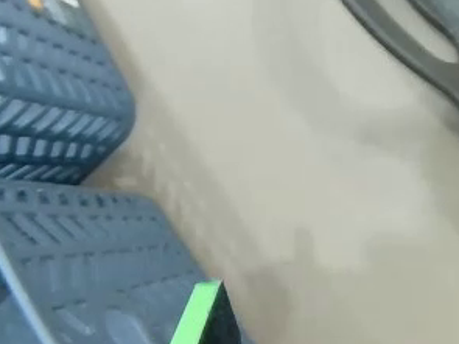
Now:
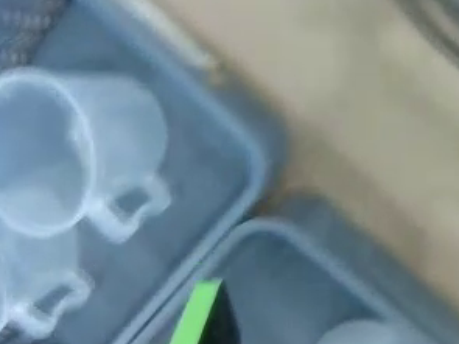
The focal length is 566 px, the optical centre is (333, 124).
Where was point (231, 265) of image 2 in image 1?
[43, 269]
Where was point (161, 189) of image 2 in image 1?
out of view
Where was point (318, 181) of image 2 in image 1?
[160, 182]
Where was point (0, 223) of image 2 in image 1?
out of view
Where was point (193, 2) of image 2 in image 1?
out of view
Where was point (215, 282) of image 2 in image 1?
on the gripper
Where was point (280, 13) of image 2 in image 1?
out of view
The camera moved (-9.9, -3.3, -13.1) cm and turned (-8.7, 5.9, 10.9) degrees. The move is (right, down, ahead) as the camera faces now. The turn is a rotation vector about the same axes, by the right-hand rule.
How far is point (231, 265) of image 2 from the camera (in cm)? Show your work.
In image 1: (43, 269)
Lens distortion: too large to triangulate
Depth ≈ 40.4 cm
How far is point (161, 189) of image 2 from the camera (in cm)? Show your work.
In image 1: out of view, so can't triangulate
Depth ≈ 40.1 cm
